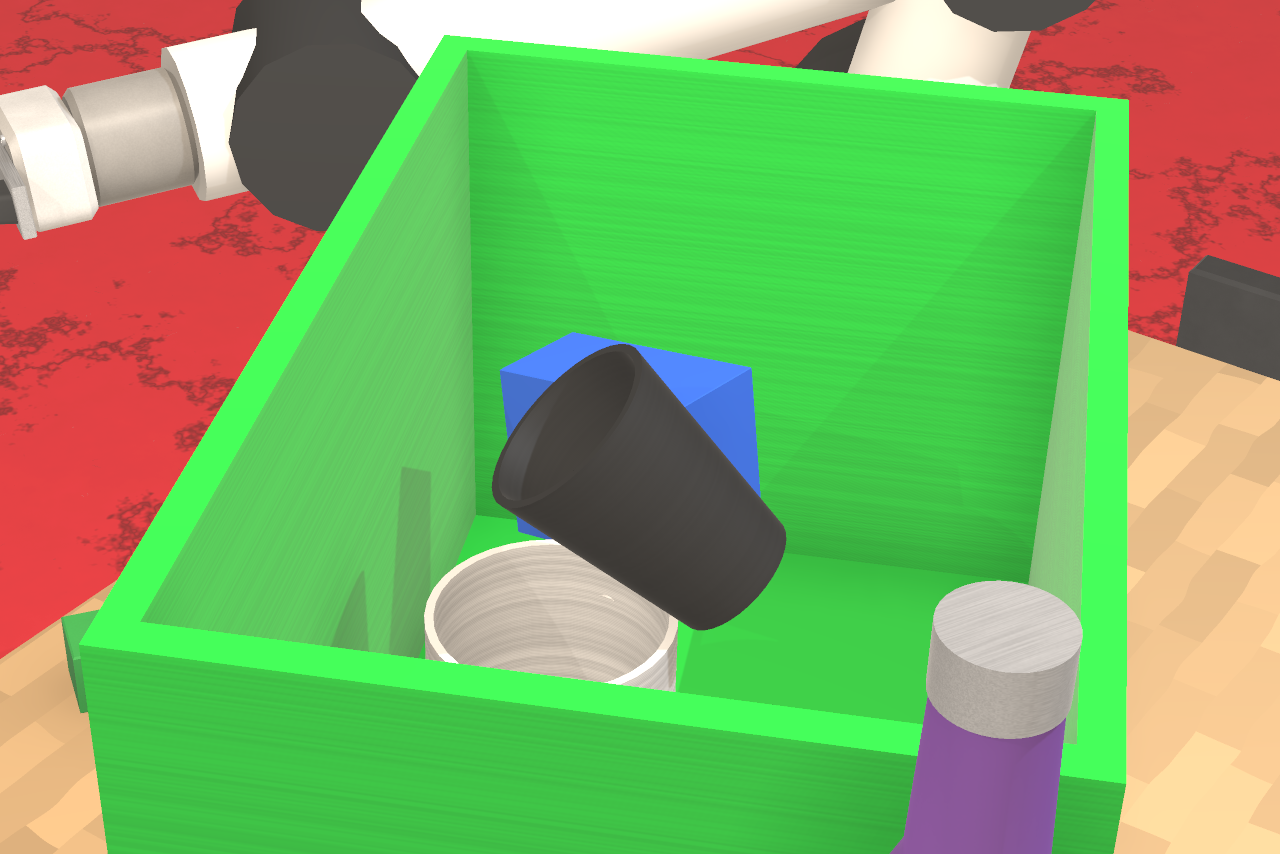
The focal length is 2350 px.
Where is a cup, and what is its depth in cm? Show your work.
Location: (640, 490)
Endpoints: (533, 404), (779, 562)
Size in the image = √((779 - 533)² + (562 - 404)²) = 292 px
True size ≈ 9.5 cm
Distance = focal length × true size / size in the image = 2350 × 9.5 / 292 = 76.5 cm
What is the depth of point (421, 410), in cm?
88.6
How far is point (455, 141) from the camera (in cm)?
89.0
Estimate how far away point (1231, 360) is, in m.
2.221
